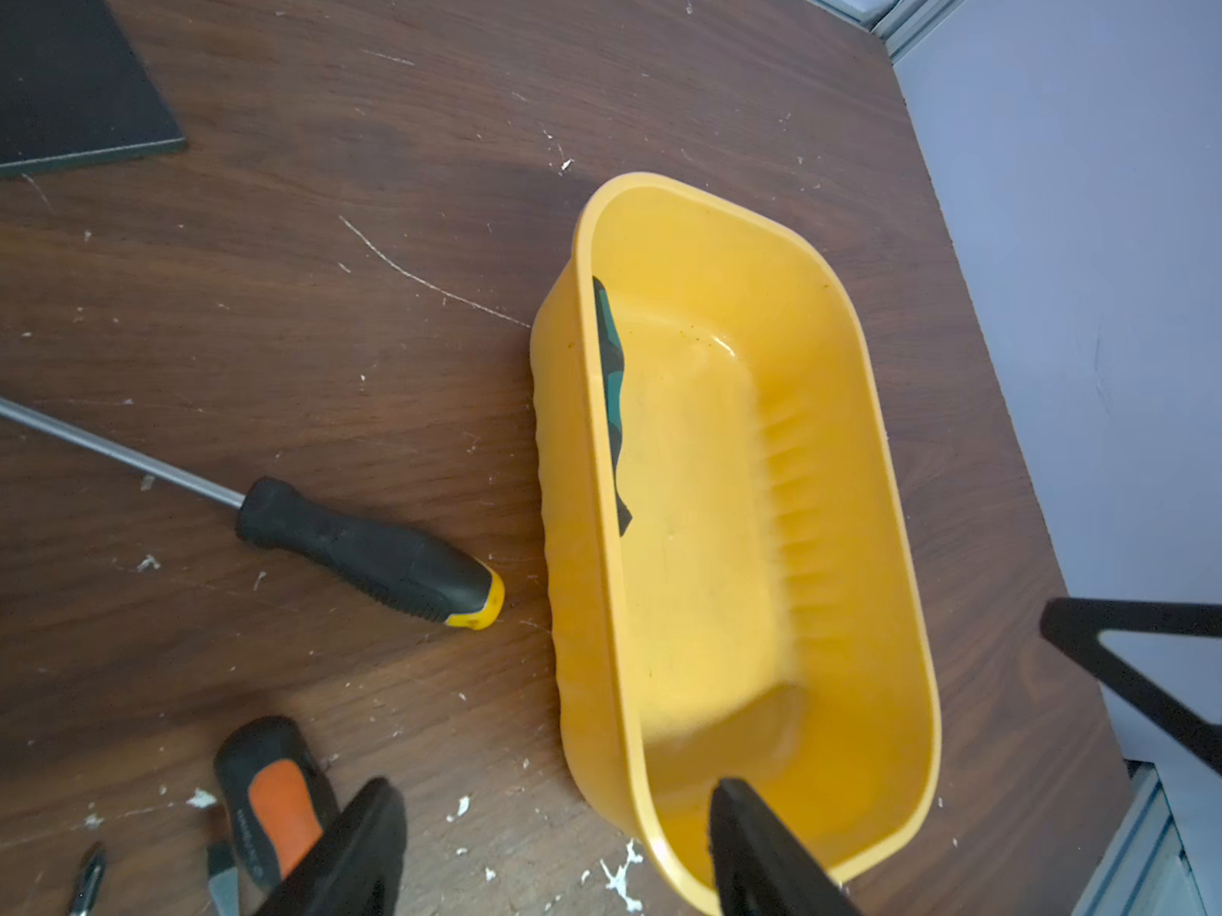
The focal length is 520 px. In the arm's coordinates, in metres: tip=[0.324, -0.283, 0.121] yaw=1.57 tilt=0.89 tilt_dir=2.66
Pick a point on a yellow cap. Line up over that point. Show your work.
Yellow cap: pixel (478, 606)
Where the gripper would land: (406, 726)
Gap right in the picture ≈ 0.015 m
Gap up in the picture ≈ 0.037 m
Picture right, in the arm's axes = (cos(yaw), sin(yaw)) = (cos(1.57), sin(1.57)) = (0.001, 1.000)
Picture up, in the arm's axes = (-sin(yaw), cos(yaw)) = (-1.000, 0.001)
Move = gap right * picture right + gap up * picture up = 0.015 * (0.001, 1.000) + 0.037 * (-1.000, 0.001) = (-0.037, 0.015) m
Goal = tip + move = (0.324, -0.283) + (-0.037, 0.015) = (0.287, -0.268) m
Length of the move = sqrt((-0.037)^2 + 0.015^2) = 0.040 m
Already lined up (within 0.02 m)? 0.040 >= 0.02, so no
